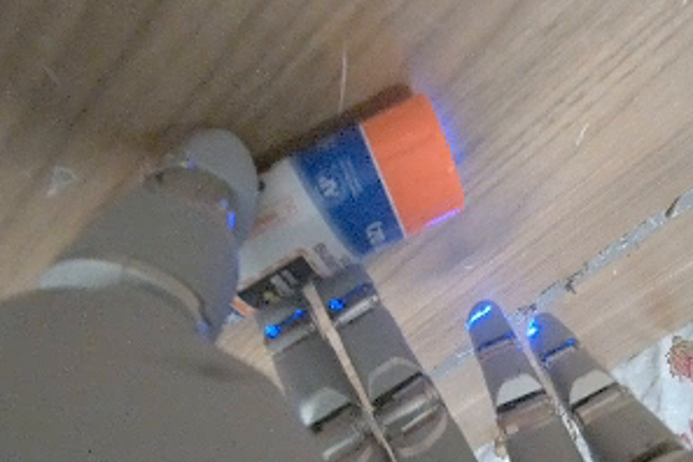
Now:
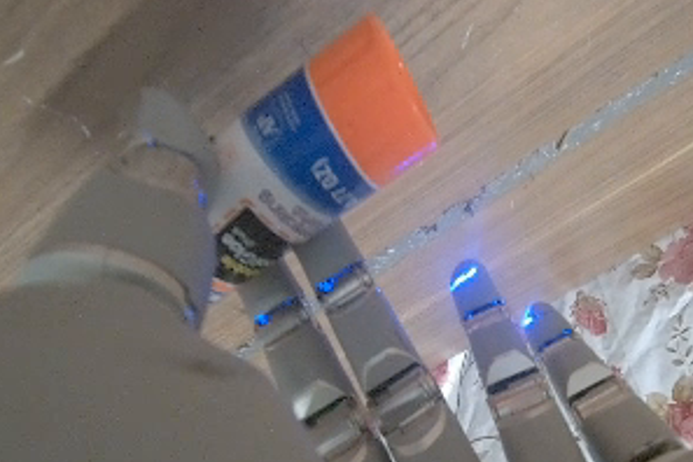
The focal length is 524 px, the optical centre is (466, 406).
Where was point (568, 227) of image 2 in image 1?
[669, 282]
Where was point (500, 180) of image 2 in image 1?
[604, 254]
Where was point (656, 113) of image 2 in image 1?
out of view
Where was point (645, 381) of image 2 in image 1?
out of view
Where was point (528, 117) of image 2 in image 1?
[639, 193]
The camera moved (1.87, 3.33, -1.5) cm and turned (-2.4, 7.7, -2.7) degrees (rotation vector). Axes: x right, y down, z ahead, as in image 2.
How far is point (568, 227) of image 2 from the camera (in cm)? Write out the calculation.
Same point in image 1: (669, 282)
Lens distortion: small, but non-square pixels can throw off triangulation
Estimated depth ≈ 38.6 cm
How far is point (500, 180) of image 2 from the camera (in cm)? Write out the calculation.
Same point in image 1: (604, 254)
Lens distortion: small, but non-square pixels can throw off triangulation
Estimated depth ≈ 28.5 cm
